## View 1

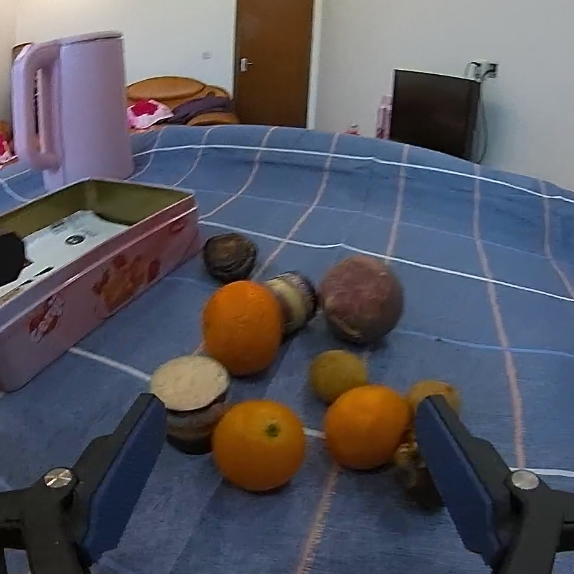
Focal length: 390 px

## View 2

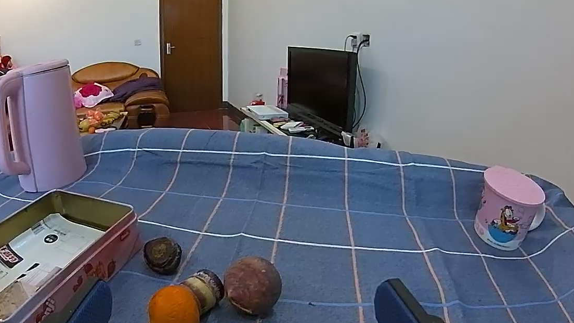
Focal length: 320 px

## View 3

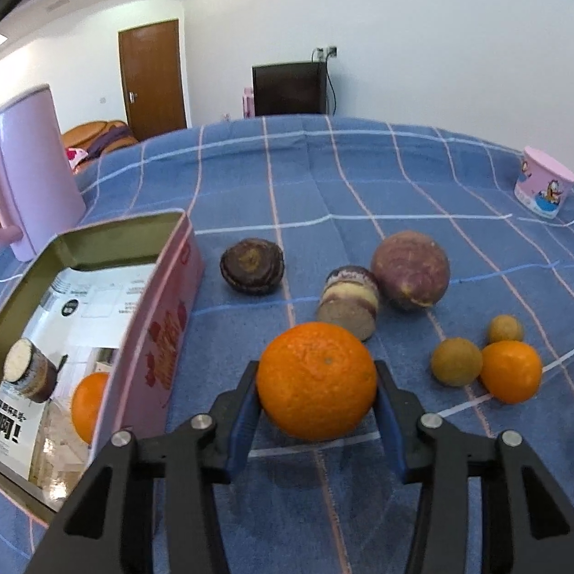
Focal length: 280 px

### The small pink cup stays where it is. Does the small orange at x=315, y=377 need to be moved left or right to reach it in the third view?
Right.

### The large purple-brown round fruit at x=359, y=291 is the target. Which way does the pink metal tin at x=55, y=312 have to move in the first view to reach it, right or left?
Right.

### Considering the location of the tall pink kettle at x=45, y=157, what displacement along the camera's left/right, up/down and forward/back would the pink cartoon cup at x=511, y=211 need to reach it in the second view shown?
672 mm to the left; 81 mm up; 168 mm forward.

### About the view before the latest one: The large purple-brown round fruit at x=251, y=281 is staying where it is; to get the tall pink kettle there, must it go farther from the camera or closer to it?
Closer.

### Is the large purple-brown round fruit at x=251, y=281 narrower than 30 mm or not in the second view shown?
No.

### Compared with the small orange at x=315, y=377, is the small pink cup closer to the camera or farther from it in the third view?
Farther.

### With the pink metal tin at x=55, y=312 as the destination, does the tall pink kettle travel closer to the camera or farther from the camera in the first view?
Closer.

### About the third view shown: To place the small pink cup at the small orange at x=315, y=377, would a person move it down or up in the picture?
Down.

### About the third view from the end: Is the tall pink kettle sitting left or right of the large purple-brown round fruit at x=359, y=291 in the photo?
Left.

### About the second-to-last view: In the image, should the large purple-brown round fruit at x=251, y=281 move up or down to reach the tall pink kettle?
Up.

